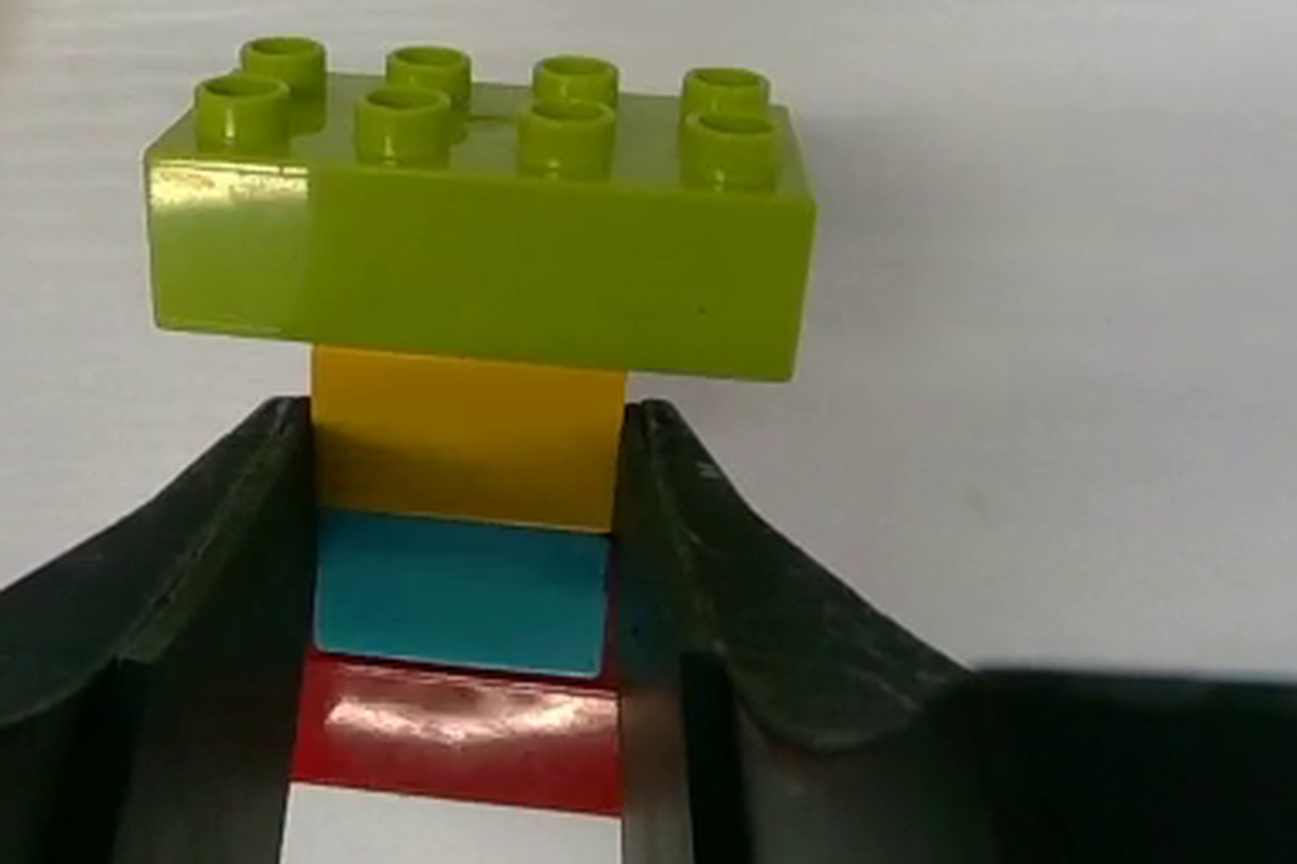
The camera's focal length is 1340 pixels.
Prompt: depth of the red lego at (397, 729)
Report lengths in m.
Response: 0.15 m.

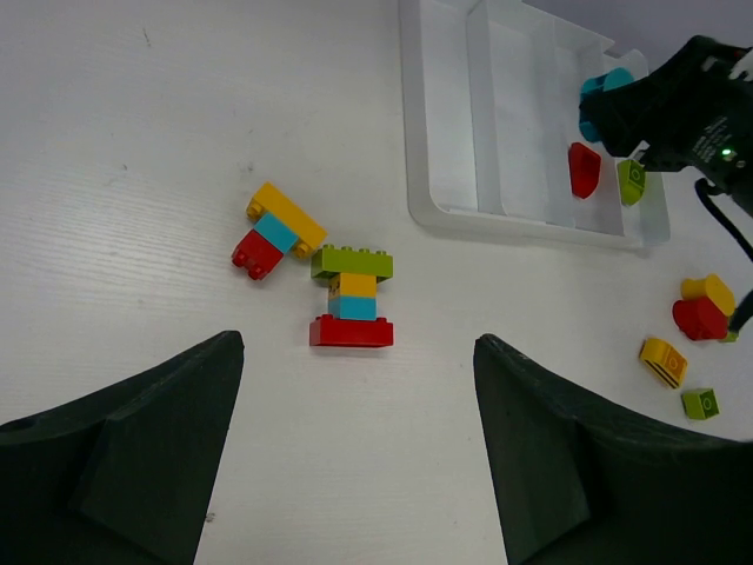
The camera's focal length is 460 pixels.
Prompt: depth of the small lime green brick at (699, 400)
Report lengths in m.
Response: 0.54 m.

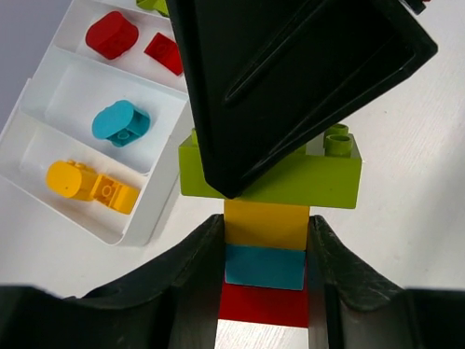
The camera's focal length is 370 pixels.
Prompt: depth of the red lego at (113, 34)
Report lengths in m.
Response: 0.46 m.

